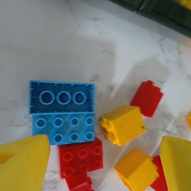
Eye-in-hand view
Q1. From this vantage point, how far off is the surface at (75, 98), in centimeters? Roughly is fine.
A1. 16 cm

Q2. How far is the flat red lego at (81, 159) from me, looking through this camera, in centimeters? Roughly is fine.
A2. 16 cm

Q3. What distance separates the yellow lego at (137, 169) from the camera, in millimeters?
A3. 180 mm

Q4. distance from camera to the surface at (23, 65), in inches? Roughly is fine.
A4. 6 in

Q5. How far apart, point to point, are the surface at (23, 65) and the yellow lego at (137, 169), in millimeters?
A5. 171 mm

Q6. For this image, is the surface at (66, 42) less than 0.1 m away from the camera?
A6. No

